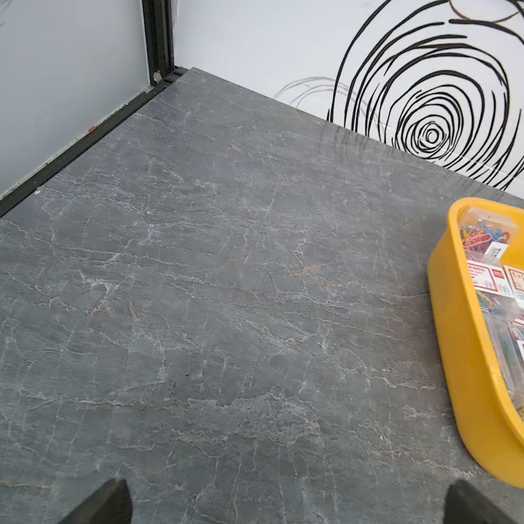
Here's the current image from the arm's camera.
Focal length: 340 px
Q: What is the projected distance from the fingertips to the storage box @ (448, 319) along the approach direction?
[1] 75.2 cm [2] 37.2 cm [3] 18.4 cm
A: 3
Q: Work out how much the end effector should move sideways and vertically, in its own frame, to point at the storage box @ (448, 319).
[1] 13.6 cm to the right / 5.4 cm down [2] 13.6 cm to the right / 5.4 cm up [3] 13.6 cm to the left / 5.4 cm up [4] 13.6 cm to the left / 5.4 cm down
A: 1
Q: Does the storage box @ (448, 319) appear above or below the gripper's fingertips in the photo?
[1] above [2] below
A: 1
